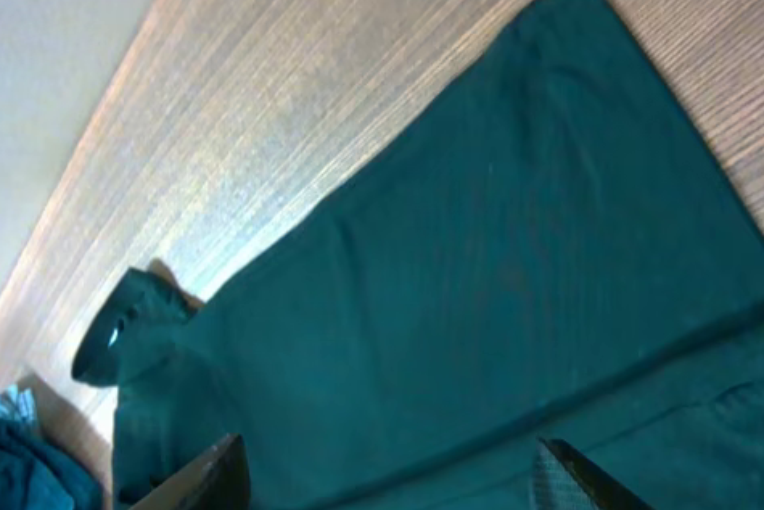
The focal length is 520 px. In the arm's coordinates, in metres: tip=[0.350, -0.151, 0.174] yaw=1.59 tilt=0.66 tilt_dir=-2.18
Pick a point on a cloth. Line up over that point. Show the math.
Cloth: at (529, 288)
Where the gripper would land: (608, 324)
Gap right in the image ≈ -0.040 m
Gap up in the image ≈ 0.015 m
Image right, in the arm's axes = (cos(yaw), sin(yaw)) = (cos(1.59), sin(1.59)) = (-0.019, 1.000)
Image up, in the arm's axes = (-sin(yaw), cos(yaw)) = (-1.000, -0.019)
Move = gap right × image right + gap up × image up = -0.040 × (-0.019, 1.000) + 0.015 × (-1.000, -0.019) = (-0.014, -0.040) m
Target = tip + move = (0.350, -0.151) + (-0.014, -0.040) = (0.336, -0.191) m
Length of the move = √((-0.014)² + (-0.040)²) = 0.042 m
Lined up already (within 0.02 m)? 0.042 ≥ 0.02, so no
